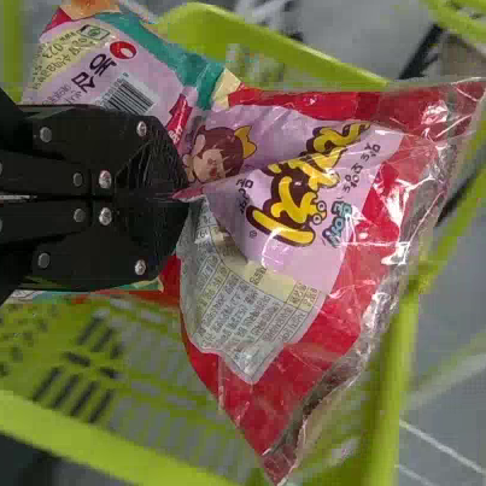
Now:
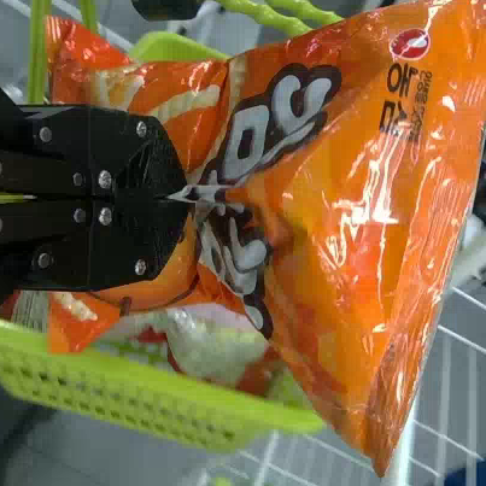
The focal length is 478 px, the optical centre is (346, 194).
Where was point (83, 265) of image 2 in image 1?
on the gripper
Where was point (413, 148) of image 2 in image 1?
moved
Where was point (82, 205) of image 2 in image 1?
on the gripper
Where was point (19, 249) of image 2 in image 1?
on the gripper
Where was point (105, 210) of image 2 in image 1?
on the gripper
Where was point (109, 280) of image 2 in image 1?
on the gripper
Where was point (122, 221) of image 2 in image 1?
on the gripper
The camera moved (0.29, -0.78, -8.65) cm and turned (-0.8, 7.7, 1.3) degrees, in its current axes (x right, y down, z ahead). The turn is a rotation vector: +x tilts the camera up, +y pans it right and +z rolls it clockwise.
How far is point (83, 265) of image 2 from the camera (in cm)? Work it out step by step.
Same point in image 1: it moves with the camera, so can't triangulate
Depth ~ 12.7 cm
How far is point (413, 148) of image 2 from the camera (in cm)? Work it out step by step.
Same point in image 1: it moved, so can't triangulate
Depth ~ 14.5 cm
